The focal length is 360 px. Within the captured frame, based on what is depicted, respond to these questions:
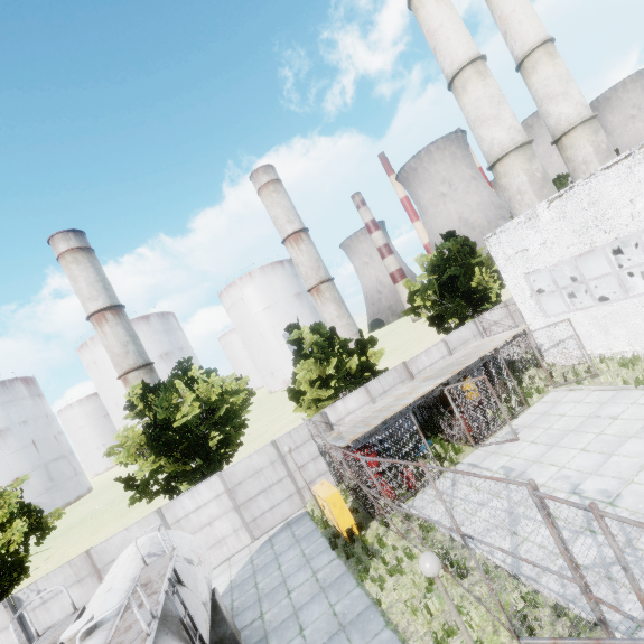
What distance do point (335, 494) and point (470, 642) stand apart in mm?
7784

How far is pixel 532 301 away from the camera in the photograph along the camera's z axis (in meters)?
18.5

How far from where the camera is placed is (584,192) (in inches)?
565

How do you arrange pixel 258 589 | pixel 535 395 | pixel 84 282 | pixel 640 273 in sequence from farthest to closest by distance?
1. pixel 84 282
2. pixel 640 273
3. pixel 535 395
4. pixel 258 589

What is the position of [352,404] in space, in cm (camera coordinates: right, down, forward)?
(168, 463, 1954)

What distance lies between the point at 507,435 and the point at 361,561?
7.98 meters

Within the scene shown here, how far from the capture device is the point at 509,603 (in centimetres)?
754

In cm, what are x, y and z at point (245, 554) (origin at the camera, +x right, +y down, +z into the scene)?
(-347, 1069, 1609)

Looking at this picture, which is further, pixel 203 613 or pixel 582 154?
pixel 582 154

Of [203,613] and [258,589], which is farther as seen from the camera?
[258,589]

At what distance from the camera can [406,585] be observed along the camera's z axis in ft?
31.3

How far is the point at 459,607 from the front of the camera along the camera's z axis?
782 cm

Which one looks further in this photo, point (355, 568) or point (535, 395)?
point (535, 395)

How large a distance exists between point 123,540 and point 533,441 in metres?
17.6

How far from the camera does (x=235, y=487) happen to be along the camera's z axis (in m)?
17.1

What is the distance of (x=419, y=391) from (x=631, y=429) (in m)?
7.04

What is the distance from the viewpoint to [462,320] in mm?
25508

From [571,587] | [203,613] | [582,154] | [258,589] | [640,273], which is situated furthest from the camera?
[582,154]

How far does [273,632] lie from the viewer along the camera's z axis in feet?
34.1

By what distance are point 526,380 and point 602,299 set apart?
752 cm

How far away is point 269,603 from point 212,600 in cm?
234

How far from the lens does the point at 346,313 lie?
69177 mm

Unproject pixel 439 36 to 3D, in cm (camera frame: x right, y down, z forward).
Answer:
(763, -1839, 2368)
